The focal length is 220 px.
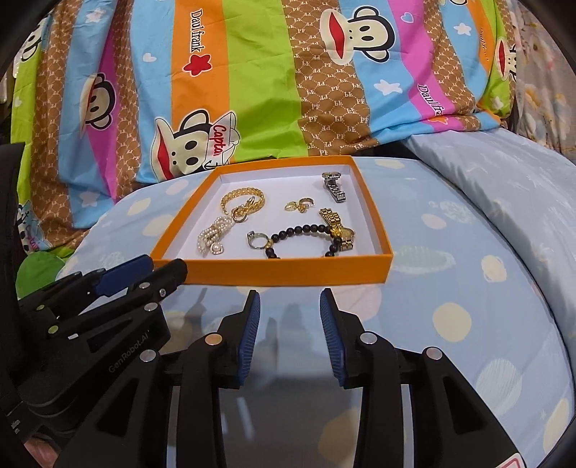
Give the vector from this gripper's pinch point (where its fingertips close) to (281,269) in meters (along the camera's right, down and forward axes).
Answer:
(-0.007, -0.017, 0.033)

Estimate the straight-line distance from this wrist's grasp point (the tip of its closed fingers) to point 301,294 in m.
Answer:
0.040

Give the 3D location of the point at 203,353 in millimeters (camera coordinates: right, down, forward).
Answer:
(-30, 39, 67)

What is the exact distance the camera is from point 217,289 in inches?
7.12

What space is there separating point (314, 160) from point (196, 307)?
0.252 metres

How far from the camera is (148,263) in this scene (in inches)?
6.18

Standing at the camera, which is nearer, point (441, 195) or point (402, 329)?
point (402, 329)

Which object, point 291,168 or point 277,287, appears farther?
point 291,168

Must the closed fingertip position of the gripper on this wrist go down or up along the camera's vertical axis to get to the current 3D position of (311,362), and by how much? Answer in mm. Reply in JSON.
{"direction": "down", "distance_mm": 40}

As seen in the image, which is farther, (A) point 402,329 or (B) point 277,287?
(B) point 277,287

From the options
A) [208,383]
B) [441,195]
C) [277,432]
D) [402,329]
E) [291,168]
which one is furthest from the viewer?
[291,168]

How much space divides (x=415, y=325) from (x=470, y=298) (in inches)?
2.41

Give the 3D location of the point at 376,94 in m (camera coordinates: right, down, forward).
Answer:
(0.185, -0.317, 0.374)

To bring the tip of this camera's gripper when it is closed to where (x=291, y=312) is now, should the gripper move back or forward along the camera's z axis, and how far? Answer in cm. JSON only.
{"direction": "forward", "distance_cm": 2.9}

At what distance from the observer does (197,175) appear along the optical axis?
0.389 m

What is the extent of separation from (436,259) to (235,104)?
0.446 meters

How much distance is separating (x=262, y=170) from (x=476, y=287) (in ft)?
1.024

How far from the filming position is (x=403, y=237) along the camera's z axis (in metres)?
0.202

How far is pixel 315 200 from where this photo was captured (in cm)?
27.0

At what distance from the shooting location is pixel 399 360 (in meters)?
0.068

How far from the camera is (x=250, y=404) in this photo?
0.109 metres

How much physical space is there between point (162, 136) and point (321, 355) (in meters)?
0.499

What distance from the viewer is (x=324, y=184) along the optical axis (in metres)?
0.300

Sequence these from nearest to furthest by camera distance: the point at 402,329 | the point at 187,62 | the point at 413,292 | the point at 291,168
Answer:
the point at 402,329
the point at 413,292
the point at 291,168
the point at 187,62

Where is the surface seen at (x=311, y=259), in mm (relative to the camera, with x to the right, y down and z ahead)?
(15, 12, 153)

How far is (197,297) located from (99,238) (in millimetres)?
274

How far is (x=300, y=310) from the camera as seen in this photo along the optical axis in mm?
158
